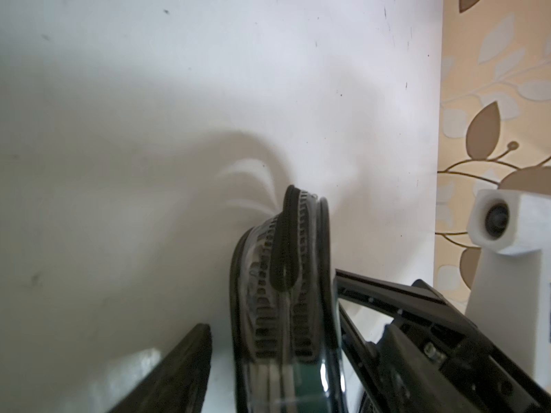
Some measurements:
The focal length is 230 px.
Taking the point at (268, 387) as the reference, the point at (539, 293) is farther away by 0.03 metres.
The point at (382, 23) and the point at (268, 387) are 0.28 metres apart.
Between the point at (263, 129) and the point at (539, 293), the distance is 0.16 metres.
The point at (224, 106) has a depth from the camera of 0.10 metres.
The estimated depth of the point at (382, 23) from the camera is 0.21 metres.
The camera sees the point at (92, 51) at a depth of 0.07 metres.
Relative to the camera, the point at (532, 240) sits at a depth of 0.10 metres.
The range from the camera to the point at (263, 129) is 0.11 metres.
